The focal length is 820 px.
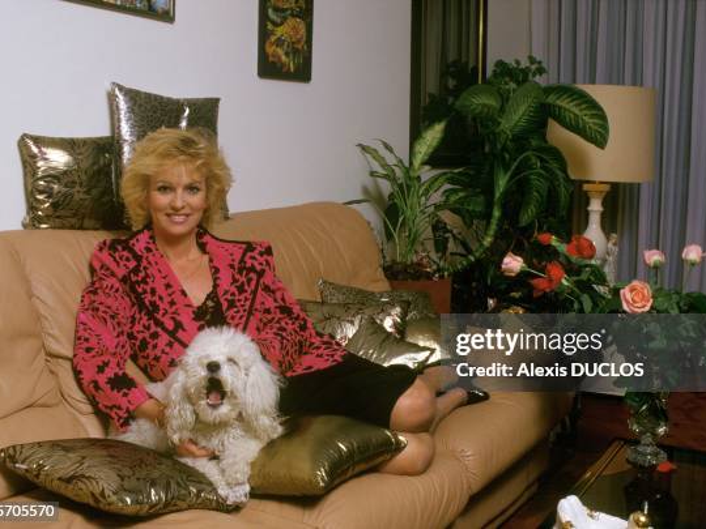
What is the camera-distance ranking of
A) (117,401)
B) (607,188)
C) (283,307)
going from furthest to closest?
(607,188) → (283,307) → (117,401)

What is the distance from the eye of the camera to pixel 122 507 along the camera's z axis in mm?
1477

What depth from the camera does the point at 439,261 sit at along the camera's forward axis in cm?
367

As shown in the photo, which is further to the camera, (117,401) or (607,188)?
(607,188)

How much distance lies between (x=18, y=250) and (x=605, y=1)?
3.40m

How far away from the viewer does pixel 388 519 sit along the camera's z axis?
5.89 ft

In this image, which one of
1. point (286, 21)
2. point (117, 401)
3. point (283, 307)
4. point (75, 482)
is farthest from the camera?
point (286, 21)

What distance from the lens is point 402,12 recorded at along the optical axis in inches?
148

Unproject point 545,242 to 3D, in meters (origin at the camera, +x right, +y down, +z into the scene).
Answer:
(0.49, -0.06, 2.07)

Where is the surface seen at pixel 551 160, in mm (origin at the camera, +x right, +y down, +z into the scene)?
(826, -436, 3422)

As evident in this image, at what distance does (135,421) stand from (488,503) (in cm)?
114

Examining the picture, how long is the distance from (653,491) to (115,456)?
1.23 m

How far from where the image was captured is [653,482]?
6.54 ft

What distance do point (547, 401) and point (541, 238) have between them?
2.63ft

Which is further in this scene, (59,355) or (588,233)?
(588,233)

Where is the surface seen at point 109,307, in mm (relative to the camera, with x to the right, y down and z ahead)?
(-564, 100, 1917)

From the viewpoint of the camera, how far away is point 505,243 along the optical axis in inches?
148

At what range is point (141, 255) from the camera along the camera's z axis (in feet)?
6.55

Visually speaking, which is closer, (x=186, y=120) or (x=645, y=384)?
(x=645, y=384)

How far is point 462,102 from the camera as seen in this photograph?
3.45 metres

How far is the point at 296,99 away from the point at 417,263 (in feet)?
2.62

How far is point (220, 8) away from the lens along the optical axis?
2.71 meters

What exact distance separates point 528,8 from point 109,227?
316cm
